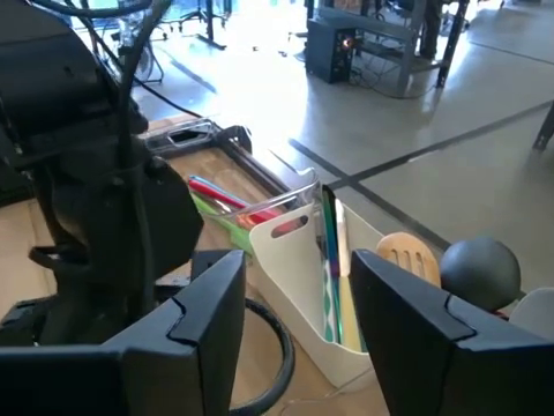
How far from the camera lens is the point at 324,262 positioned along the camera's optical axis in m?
0.438

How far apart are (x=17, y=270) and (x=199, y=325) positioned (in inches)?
21.06

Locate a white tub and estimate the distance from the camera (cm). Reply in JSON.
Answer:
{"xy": [300, 288], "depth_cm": 46.0}

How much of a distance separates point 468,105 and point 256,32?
8.676 feet

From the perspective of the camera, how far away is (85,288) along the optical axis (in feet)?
0.748

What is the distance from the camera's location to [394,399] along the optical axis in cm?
8.3

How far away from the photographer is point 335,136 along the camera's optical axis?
270.5cm

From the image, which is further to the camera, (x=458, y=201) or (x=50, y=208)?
(x=458, y=201)

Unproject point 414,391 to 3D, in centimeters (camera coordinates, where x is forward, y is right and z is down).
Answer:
(7.4, 2.7, 3.6)

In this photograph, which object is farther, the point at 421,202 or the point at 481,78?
the point at 481,78

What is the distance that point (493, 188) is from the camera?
2.222 metres

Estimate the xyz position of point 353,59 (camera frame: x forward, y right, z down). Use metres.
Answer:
(3.612, 0.739, -1.431)

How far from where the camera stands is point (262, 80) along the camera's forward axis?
3.583m

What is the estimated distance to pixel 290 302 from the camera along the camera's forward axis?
389mm

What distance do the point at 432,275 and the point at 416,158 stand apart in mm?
2292

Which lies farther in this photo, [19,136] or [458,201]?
[458,201]

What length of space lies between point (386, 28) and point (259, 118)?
4.456ft

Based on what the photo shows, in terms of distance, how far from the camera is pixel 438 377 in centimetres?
6.6
